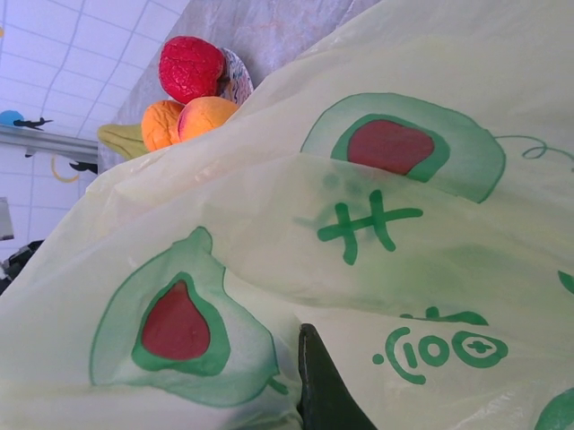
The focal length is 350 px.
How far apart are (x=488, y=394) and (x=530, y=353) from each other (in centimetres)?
2.6

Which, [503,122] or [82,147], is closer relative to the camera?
[503,122]

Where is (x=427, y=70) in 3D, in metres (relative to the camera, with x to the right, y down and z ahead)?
(0.076, -0.080, 0.192)

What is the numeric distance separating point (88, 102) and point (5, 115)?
0.556 feet

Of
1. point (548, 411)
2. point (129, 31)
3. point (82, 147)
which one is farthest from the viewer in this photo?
point (82, 147)

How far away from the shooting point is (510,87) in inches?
6.62

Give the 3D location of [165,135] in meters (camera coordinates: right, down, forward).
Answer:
(-0.126, -0.081, 0.353)

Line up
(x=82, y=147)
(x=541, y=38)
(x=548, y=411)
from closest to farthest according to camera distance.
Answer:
(x=548, y=411), (x=541, y=38), (x=82, y=147)

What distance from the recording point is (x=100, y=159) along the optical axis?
78.6 centimetres

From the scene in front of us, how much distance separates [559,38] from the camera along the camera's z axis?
0.515 ft

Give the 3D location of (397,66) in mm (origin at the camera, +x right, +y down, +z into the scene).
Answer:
(62, -86, 201)

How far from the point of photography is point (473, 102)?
6.96 inches

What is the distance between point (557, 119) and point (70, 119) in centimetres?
84.4

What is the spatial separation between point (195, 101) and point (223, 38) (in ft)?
0.434

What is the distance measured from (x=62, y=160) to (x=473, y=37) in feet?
2.917

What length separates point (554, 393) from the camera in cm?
14.1

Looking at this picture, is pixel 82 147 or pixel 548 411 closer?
pixel 548 411

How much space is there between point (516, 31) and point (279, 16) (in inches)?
8.19

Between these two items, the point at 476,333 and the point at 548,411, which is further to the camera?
the point at 476,333

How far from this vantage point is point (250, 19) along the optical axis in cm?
35.0

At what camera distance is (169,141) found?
14.02 inches

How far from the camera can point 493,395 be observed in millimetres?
155

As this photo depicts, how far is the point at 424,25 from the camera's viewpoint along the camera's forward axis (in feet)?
0.652
